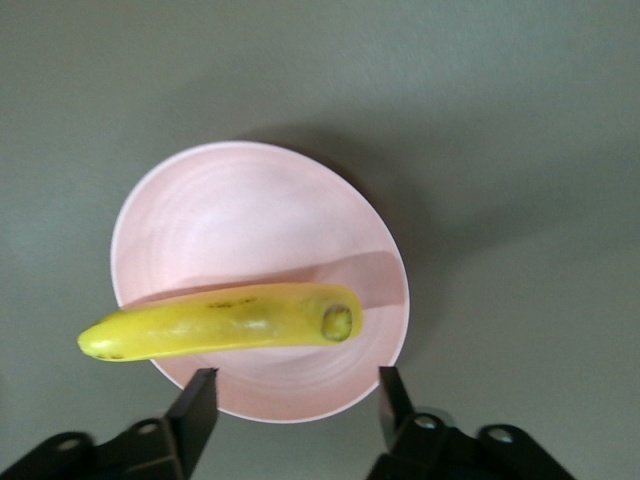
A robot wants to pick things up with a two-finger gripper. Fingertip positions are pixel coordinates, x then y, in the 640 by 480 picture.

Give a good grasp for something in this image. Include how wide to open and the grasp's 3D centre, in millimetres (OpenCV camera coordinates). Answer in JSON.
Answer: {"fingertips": [[214, 251], [229, 360]], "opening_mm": 78, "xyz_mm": [-64, 43, 249]}

